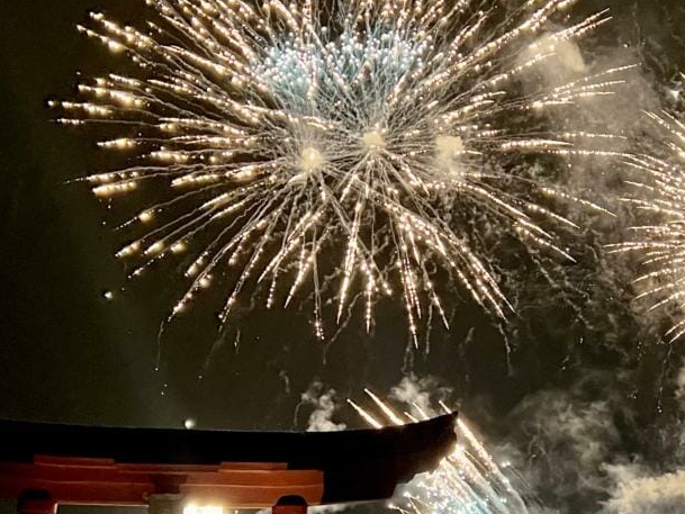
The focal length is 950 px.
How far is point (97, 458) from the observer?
15.8 metres

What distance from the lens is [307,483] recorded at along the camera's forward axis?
16.3 metres

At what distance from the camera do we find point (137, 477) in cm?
1635

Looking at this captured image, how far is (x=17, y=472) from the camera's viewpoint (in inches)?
640

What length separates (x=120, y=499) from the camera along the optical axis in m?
17.0

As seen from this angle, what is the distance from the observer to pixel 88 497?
1678 cm

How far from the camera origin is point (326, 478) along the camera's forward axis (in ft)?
54.9
